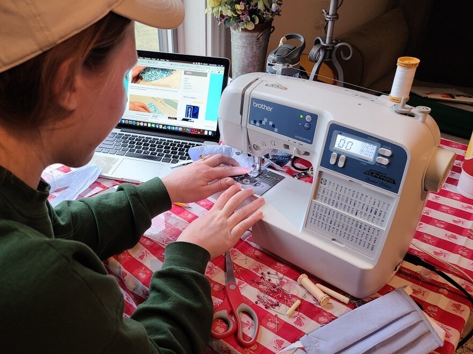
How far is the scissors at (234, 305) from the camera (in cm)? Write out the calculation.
Edges: (230, 253), (215, 338)
Physical span parallel to the image plane ≈ 16.9 cm
Apparent span = √((230 − 215)² + (338 − 253)²) = 86 px
Focal length ≈ 420 px
Distance from the camera = focal length × physical span / apparent span = 420 × 16.9 / 86 = 82.5 cm
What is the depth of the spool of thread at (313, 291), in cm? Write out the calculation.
Edges: (299, 275), (327, 303)
Physical span parallel to the image plane ≈ 8.1 cm
Apparent span = √((327 − 299)² + (303 − 275)²) = 40 px
Distance from the camera = focal length × physical span / apparent span = 420 × 8.1 / 40 = 85.0 cm
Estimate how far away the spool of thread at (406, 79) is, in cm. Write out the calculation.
Edges: (409, 56), (395, 102)
Physical span parallel to the image plane ≈ 8.8 cm
Apparent span = √((409 − 395)² + (102 − 56)²) = 48 px
Distance from the camera = focal length × physical span / apparent span = 420 × 8.8 / 48 = 77.0 cm
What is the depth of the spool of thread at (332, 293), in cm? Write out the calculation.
Edges: (315, 285), (349, 301)
Physical span parallel to the image plane ≈ 7.7 cm
Apparent span = √((349 − 315)² + (301 − 285)²) = 38 px
Distance from the camera = focal length × physical span / apparent span = 420 × 7.7 / 38 = 85.1 cm
